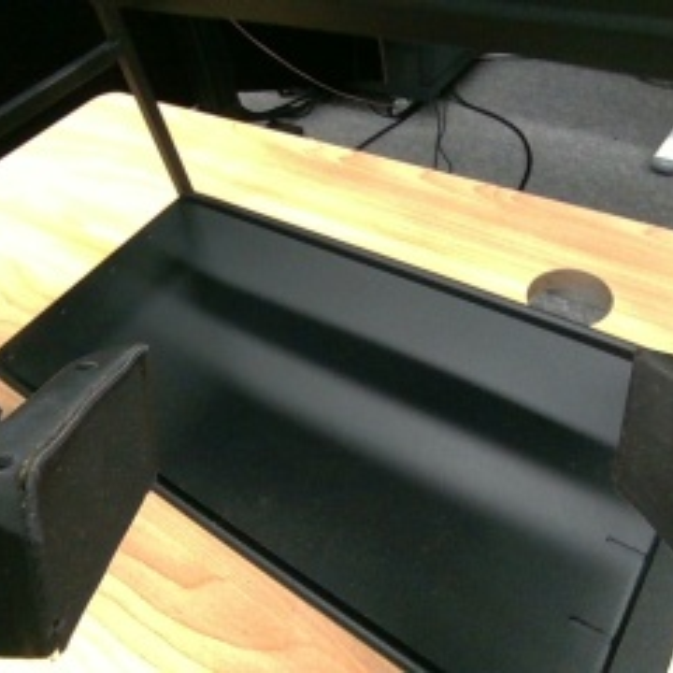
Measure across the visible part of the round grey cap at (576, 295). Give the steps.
Physical size ≈ 4.6 cm
Edges: (533, 281), (613, 308)
Size in the image = √((613 - 533)² + (308 - 281)²) = 84 px
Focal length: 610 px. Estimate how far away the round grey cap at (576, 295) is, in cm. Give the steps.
Depth = focal length · physical size / size in the image = 610 · 4.6 / 84 = 33.4 cm
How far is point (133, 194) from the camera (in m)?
0.491
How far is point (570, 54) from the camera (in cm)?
21.1
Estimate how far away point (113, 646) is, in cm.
25.7
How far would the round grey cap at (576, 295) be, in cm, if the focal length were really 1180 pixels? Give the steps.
Depth = focal length · physical size / size in the image = 1180 · 4.6 / 84 = 64.6 cm
